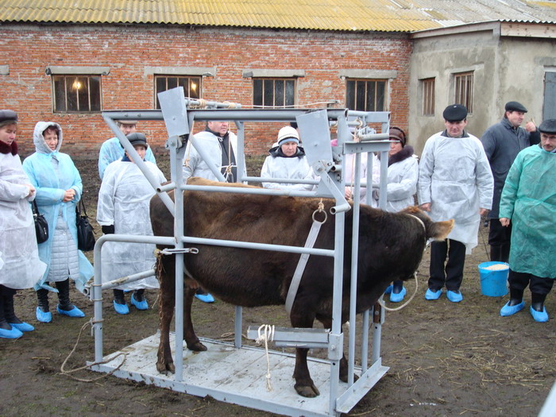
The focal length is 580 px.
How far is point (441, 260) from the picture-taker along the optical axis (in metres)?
5.92

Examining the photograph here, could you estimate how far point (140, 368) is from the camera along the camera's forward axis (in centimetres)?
408

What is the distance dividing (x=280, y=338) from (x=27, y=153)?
11.9 meters

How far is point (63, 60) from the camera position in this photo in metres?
13.3

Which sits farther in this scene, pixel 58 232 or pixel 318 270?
pixel 58 232

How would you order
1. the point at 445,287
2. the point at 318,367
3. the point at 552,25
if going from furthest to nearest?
the point at 552,25
the point at 445,287
the point at 318,367

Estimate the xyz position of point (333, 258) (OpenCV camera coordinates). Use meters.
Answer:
(0.33, 0.30, 3.45)

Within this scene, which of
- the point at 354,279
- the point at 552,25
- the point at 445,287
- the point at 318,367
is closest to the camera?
the point at 354,279

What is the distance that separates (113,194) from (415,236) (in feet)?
9.55

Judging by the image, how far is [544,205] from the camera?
516 centimetres

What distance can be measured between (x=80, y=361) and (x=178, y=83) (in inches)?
413

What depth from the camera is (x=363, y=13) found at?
1492cm

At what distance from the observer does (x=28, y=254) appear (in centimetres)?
476

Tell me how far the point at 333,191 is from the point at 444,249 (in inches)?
125

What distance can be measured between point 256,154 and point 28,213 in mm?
9790

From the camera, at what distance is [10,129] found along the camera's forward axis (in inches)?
183

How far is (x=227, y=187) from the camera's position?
337 centimetres

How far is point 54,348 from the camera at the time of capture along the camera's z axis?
4582 mm

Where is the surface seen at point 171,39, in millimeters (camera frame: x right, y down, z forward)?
(-2478, -3954, 13484)

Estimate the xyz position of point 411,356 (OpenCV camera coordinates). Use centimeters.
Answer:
(104, 114, 446)

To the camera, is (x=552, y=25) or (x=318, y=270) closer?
(x=318, y=270)

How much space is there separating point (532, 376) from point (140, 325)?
3.23 meters

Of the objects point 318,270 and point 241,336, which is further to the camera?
point 241,336
